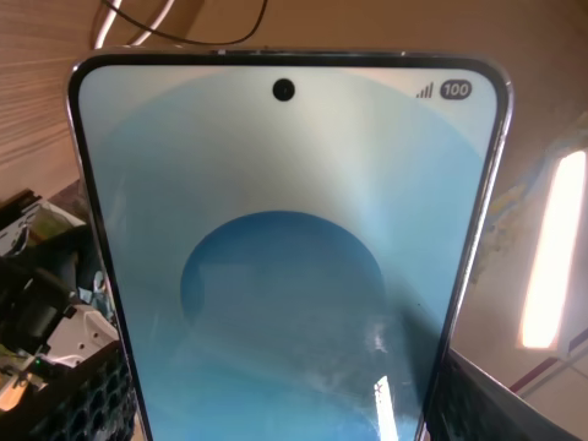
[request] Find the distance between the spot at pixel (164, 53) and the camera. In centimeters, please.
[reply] The spot at pixel (164, 53) sits about 6.1 cm away.
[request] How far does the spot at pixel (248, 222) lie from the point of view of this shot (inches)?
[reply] Depth: 2.9 in.
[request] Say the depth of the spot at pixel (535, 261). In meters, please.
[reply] Estimated at 2.618 m.
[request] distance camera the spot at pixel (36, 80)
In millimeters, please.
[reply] 410 mm.
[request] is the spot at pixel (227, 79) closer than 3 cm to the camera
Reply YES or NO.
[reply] NO
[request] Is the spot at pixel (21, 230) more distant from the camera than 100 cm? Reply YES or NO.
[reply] NO
